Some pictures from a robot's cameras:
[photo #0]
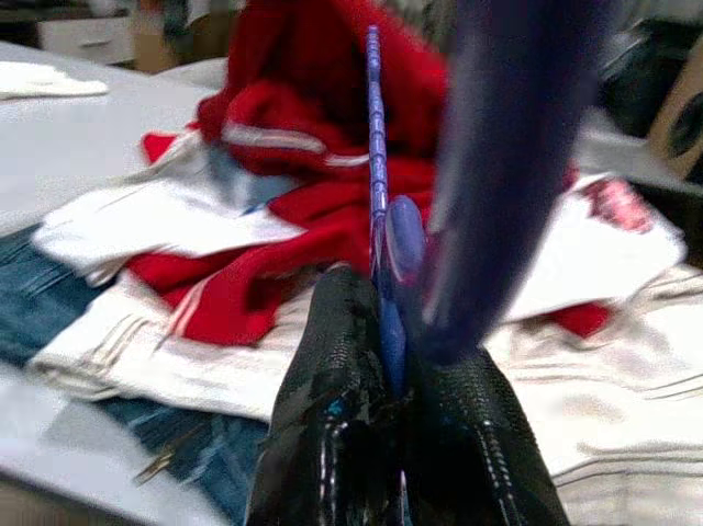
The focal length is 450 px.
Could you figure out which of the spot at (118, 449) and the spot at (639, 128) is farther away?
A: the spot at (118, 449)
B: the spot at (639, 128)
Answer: B
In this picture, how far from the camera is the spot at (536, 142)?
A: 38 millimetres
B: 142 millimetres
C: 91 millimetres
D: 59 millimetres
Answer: D
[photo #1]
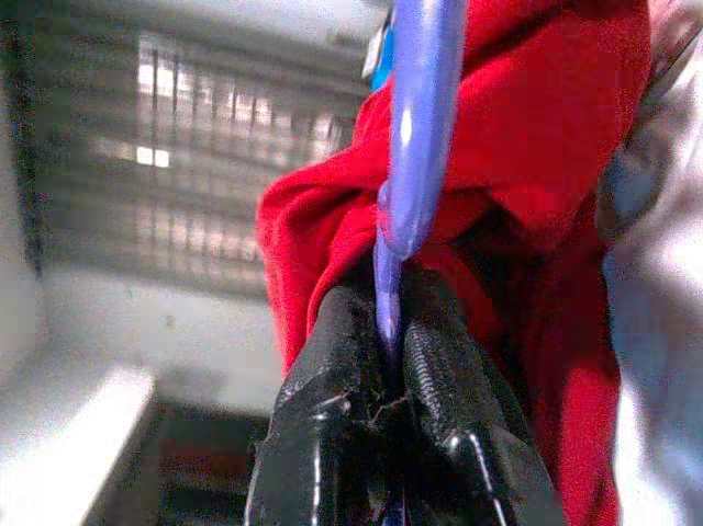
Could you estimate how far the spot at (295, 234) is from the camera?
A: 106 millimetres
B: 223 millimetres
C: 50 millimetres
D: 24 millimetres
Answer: A
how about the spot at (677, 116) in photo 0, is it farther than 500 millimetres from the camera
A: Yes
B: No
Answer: A
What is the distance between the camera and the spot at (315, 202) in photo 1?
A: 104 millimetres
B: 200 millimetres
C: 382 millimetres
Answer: A
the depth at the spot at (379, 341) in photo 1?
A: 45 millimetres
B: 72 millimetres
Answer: B
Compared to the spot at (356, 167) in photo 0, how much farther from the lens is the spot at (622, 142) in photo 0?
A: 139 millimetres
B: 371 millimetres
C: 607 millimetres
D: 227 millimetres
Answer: C
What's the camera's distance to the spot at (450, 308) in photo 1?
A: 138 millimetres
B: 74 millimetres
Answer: B
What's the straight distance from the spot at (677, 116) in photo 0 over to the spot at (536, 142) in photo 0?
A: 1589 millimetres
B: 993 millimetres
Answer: B
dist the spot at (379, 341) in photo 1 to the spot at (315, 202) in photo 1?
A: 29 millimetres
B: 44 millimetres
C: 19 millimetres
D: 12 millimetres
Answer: B
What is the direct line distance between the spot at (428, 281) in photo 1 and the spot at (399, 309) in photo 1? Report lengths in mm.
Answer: 11 millimetres.
